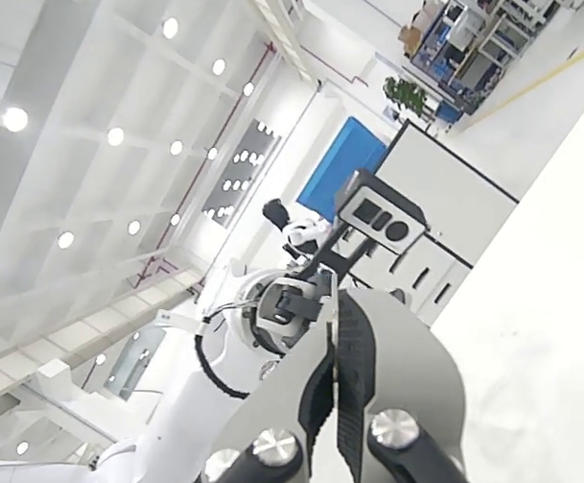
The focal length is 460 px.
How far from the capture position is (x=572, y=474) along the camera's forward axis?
24.1cm

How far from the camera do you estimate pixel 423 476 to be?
0.078 m

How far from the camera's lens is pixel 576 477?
0.236 metres

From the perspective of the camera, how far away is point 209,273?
25.032 feet

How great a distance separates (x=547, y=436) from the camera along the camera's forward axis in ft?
0.919

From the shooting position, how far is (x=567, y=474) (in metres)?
0.244

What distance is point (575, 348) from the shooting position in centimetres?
31.5

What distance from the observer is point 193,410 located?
1.562ft
